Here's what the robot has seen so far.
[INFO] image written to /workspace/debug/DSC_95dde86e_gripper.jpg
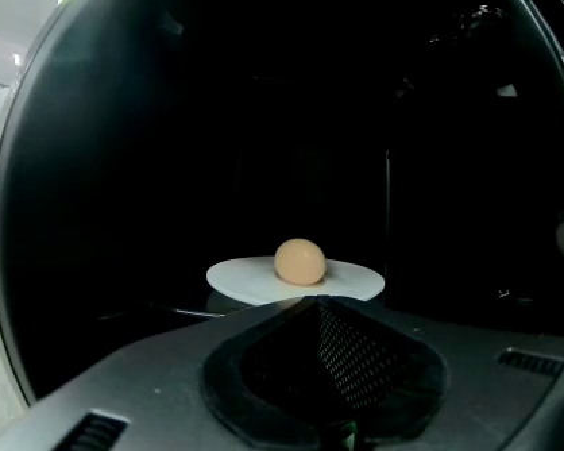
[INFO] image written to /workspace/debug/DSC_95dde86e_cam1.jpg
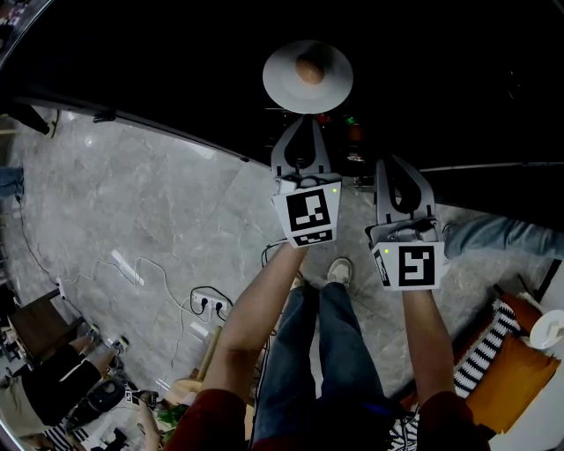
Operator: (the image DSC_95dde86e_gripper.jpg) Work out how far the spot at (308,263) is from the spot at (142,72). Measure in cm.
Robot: 17.4 cm
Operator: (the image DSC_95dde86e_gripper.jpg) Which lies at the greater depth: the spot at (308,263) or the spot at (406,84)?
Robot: the spot at (406,84)
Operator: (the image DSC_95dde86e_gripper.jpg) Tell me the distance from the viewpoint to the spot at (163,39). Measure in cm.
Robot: 9.9 cm
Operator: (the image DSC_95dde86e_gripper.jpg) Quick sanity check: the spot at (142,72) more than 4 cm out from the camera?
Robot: yes
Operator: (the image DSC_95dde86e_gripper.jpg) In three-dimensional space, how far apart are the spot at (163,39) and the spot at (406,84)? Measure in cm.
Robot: 28.5 cm
